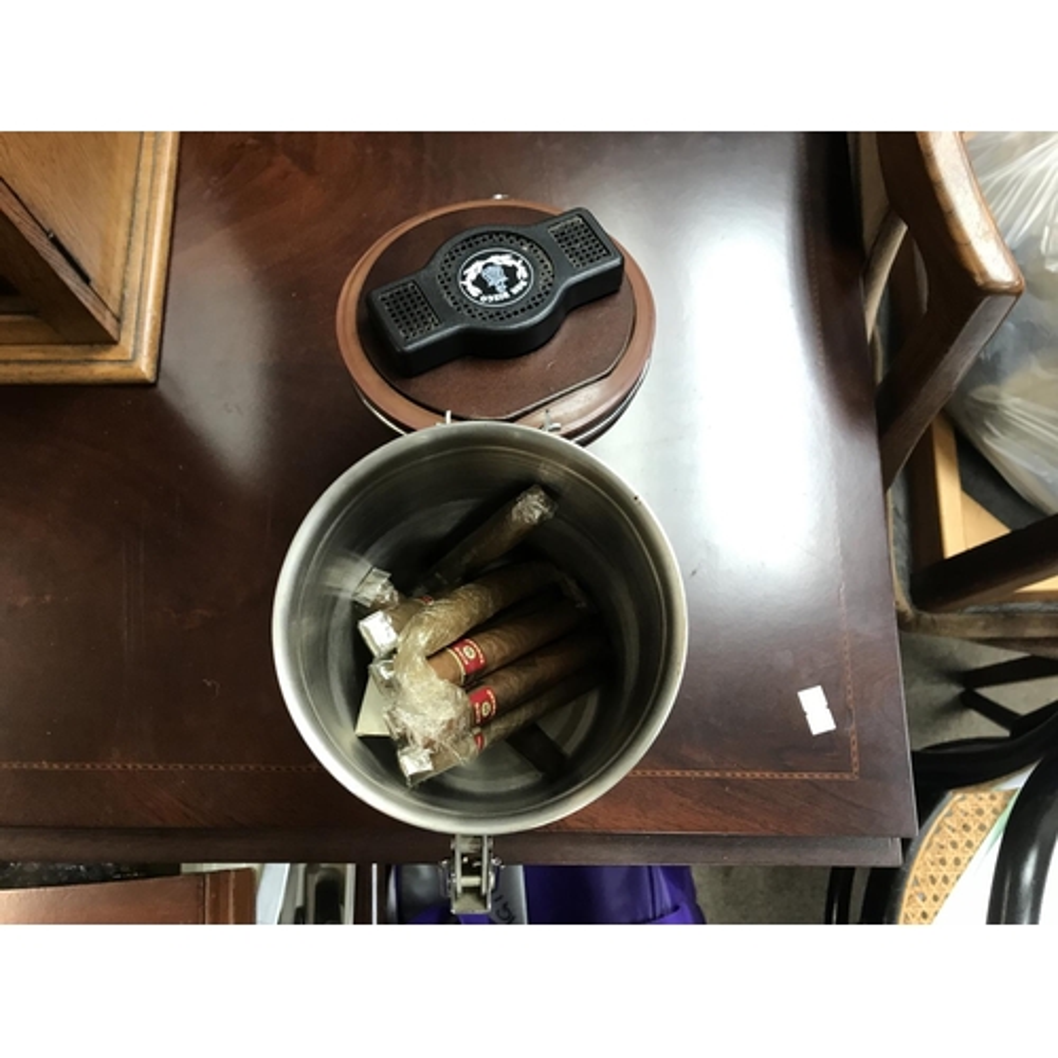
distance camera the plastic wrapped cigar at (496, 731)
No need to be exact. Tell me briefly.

Around 19 in.

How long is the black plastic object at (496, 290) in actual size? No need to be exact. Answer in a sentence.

I'd put the black plastic object at (496, 290) at 4 in.

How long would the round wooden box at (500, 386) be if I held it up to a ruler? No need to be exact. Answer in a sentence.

I make the round wooden box at (500, 386) about 5 in.

